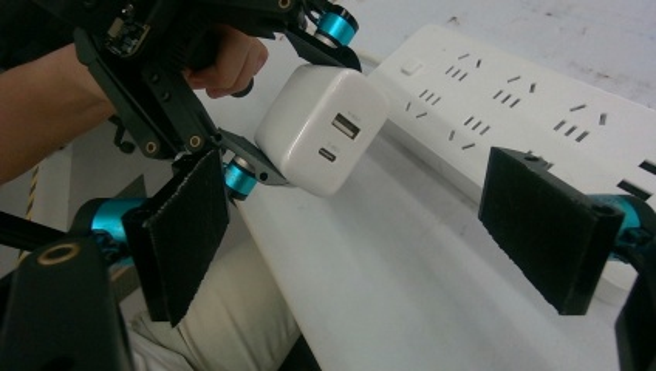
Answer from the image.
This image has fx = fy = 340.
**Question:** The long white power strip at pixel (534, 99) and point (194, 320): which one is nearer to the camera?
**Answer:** The long white power strip at pixel (534, 99).

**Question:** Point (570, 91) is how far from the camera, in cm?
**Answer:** 19 centimeters.

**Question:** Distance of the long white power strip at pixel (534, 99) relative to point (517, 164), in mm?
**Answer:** 134 millimeters.

